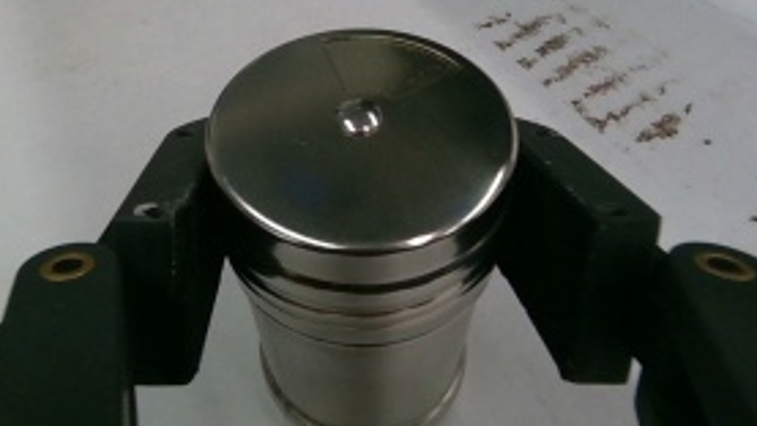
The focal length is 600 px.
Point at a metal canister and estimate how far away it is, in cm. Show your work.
Location: (362, 129)
Edge pixels: (234, 266), (502, 208)
Size in the image = √((502 - 234)² + (266 - 208)²) = 274 px
Actual size ≈ 3.6 cm
Depth = focal length · actual size / size in the image = 600 · 3.6 / 274 = 7.9 cm
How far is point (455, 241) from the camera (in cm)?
7.1
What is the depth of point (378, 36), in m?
0.095
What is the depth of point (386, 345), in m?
0.079
